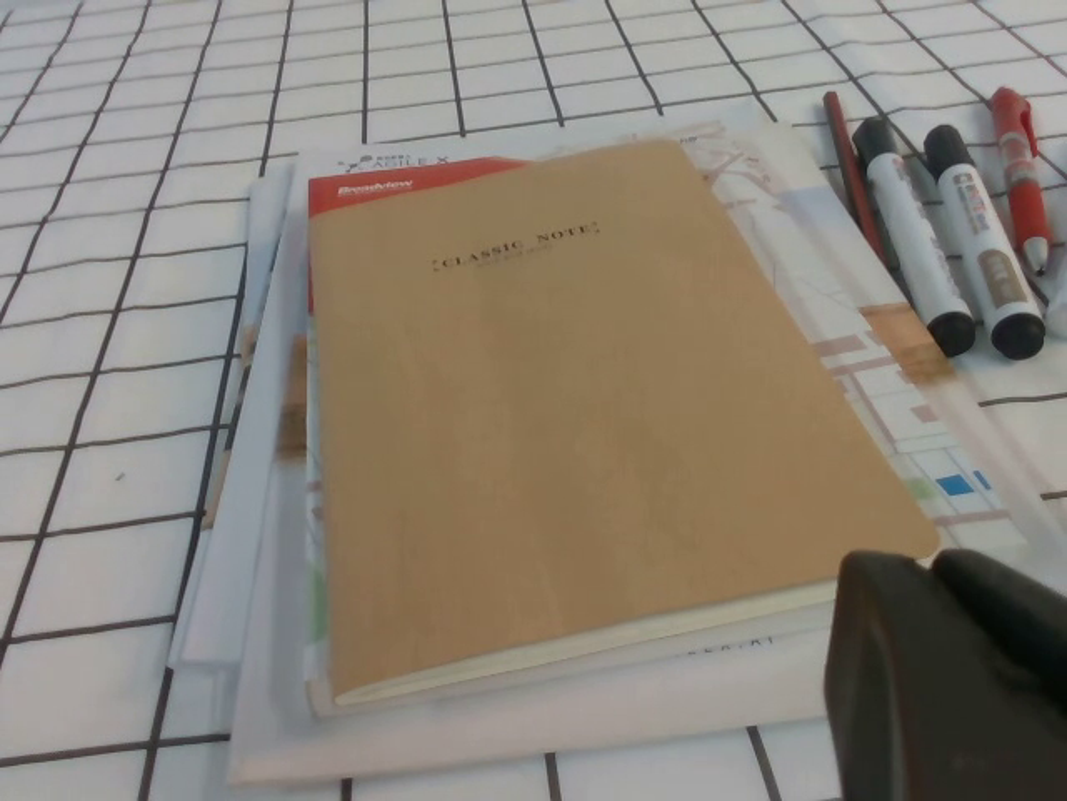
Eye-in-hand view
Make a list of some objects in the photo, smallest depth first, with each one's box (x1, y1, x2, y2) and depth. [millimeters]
1. brown notebook: [310, 142, 937, 704]; 277 mm
2. white marker: [924, 125, 1045, 360]; 324 mm
3. white marker: [852, 118, 975, 357]; 332 mm
4. red and white booklet: [303, 157, 527, 716]; 395 mm
5. dark red pencil: [824, 92, 887, 264]; 404 mm
6. red pen: [992, 87, 1052, 274]; 433 mm

